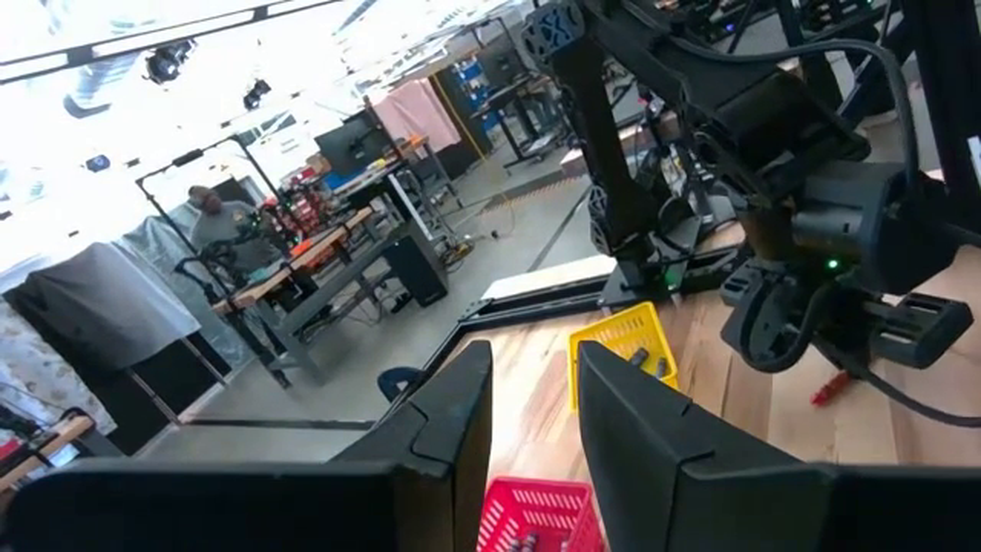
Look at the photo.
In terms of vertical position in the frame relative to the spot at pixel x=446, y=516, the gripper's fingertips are further up.
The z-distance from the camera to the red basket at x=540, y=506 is 45.4 centimetres.
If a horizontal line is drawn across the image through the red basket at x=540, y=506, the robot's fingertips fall above it.
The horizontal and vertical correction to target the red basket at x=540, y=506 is 3.2 centimetres to the right and 29.5 centimetres down.
